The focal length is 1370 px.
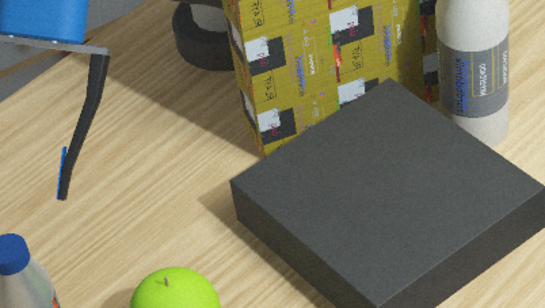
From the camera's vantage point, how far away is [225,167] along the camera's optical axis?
1235 mm

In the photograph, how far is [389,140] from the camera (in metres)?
1.162

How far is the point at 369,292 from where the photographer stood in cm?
104.8

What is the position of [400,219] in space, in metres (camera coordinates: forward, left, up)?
(1.097, -0.102, -0.052)

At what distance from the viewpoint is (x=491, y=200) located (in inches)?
43.31

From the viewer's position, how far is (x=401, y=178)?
1.129 m

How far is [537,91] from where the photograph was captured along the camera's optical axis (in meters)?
1.256

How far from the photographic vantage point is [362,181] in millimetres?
1132

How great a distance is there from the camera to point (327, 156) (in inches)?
45.56

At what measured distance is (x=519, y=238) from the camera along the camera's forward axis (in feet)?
3.677
